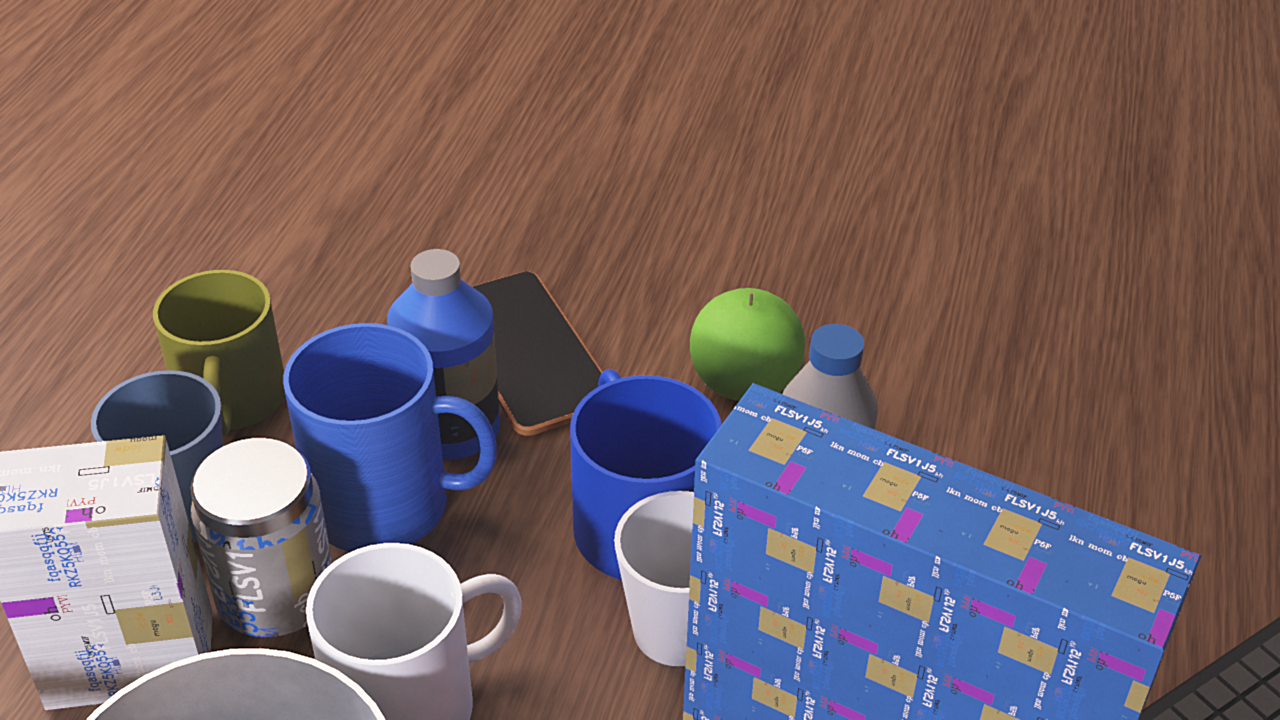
The mug at (400, 621) lies at roughly 92.7cm from the camera.
The nearer to the camera, of the spot at pixel (154, 609) and the spot at pixel (283, 327), is the spot at pixel (154, 609).
As the crow flies, the mug at (400, 621) to the box at (98, 567) is 17.4cm.
Looking through the camera, the spot at pixel (687, 569) is about 96.4cm away.
From the camera's viewpoint, the farther of the spot at pixel (188, 281) and the box at (98, 567) is the spot at pixel (188, 281).
The range from the camera to the spot at pixel (1064, 27) is 147.4cm.
The depth of the spot at pixel (760, 519) is 68.7cm.
